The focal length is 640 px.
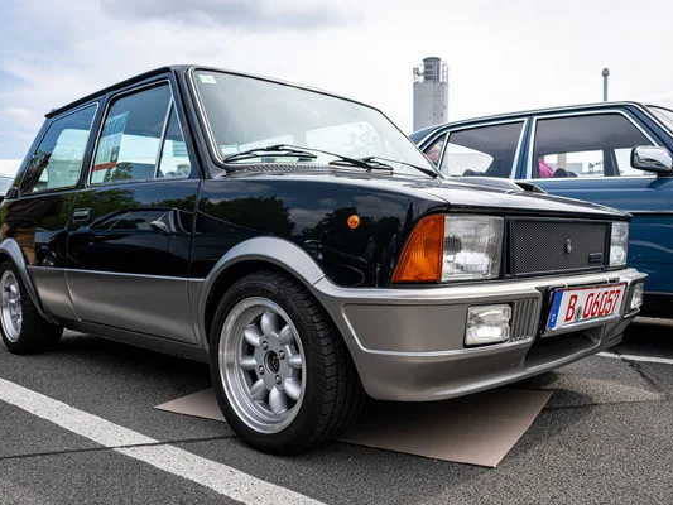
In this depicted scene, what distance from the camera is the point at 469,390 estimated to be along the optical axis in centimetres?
221

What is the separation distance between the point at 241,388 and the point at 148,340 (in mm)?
723

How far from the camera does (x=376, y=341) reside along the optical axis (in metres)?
2.14

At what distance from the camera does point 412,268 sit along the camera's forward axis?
2144 millimetres

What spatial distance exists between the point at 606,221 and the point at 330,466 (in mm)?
1668

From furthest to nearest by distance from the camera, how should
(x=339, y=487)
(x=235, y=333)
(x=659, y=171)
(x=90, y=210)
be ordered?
(x=659, y=171), (x=90, y=210), (x=235, y=333), (x=339, y=487)

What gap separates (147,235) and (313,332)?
1.17 metres

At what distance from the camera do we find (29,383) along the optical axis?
3504 millimetres

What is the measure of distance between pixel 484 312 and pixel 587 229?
3.01ft

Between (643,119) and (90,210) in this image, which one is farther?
(643,119)

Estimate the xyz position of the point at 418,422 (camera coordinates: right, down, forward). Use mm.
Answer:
(358, 741, 2788)

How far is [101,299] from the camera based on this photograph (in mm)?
3341

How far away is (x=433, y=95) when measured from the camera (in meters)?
49.3

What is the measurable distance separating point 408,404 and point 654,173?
2.46 m

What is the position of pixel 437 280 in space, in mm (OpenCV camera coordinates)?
(339, 96, 2149)

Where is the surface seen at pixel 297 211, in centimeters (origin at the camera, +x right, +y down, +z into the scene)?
(-15, -15, 240)

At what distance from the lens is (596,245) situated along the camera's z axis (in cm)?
285

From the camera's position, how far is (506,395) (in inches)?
123

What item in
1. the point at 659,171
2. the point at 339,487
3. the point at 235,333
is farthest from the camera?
the point at 659,171

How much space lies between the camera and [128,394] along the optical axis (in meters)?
3.26

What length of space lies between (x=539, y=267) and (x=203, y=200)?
1.42 metres

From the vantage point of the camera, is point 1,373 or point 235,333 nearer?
point 235,333

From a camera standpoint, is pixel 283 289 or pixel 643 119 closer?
pixel 283 289
